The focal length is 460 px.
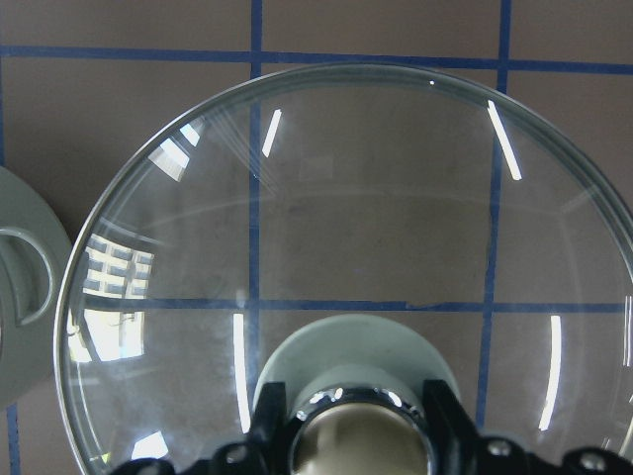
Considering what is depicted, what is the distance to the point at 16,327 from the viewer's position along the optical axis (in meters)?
0.326

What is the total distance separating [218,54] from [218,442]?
33.5cm

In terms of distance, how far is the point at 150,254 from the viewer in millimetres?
230

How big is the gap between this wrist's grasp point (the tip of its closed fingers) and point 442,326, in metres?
0.328

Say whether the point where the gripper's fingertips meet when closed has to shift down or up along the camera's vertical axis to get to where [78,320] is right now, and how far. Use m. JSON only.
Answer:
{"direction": "up", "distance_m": 0.023}

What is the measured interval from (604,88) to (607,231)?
1.045 feet

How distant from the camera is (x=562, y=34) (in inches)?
17.05

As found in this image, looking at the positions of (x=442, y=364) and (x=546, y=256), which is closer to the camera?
(x=442, y=364)

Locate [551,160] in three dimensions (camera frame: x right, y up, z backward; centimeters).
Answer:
(9.8, 3.2, -19.6)

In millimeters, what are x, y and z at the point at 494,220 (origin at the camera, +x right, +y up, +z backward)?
(161, 13, -431)

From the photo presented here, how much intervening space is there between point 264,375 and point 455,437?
0.065 metres

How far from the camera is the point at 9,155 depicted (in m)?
0.430

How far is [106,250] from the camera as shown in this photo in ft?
0.674

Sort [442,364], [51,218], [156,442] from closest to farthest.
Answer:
[442,364], [156,442], [51,218]

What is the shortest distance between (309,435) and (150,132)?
1.237 feet

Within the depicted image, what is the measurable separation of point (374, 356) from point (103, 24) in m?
0.420

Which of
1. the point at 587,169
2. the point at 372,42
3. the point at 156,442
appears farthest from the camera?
the point at 372,42

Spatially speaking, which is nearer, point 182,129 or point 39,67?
point 182,129

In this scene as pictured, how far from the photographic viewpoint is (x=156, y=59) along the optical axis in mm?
424

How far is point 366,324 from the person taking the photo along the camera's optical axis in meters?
0.151

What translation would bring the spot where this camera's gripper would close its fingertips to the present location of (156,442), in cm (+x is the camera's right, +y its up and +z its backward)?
(-9.0, -4.0, -6.0)

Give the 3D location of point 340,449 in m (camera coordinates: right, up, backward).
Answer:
(0.005, -0.058, -0.123)

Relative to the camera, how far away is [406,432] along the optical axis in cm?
12.4

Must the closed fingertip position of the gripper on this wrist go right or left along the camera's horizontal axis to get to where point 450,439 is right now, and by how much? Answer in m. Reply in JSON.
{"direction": "right", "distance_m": 0.024}

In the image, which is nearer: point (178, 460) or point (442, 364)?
point (442, 364)

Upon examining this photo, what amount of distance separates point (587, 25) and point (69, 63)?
1.603 feet

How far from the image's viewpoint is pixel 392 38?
0.429 meters
